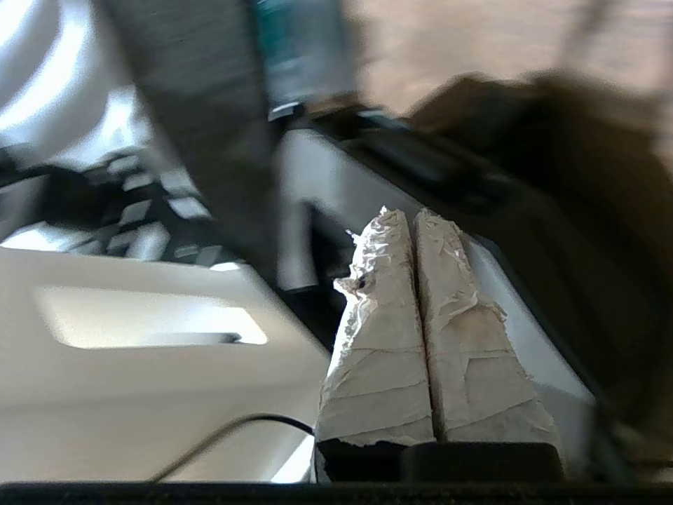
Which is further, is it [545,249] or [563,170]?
[563,170]

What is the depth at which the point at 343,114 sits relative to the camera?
1.530 ft

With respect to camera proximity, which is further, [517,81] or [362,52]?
[362,52]

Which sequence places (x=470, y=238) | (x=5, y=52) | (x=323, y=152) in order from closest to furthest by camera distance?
(x=470, y=238), (x=323, y=152), (x=5, y=52)

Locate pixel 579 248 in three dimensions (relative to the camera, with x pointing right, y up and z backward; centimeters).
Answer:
(22.0, 0.3, -39.2)

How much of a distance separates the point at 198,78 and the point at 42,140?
23.9 cm

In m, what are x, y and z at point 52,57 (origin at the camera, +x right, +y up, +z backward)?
(-0.371, 0.256, -0.620)

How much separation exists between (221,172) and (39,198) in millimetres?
351

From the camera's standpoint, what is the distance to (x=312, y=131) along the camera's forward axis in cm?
44.7

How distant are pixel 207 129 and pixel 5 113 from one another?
268 mm

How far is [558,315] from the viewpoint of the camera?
34.8cm

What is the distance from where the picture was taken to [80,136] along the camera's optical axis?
67.8cm

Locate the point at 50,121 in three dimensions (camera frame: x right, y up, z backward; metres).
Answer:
(-0.393, 0.180, -0.650)

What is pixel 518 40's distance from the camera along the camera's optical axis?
19.30 inches

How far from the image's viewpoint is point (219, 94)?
0.77 m

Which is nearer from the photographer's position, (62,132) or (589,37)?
(589,37)

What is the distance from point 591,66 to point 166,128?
61.0cm

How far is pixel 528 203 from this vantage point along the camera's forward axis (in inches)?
14.38

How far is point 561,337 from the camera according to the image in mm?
343

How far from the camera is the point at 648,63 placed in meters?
0.39

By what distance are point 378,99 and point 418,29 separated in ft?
0.50

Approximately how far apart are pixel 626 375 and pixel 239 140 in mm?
688

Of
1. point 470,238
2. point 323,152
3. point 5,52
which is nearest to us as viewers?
point 470,238
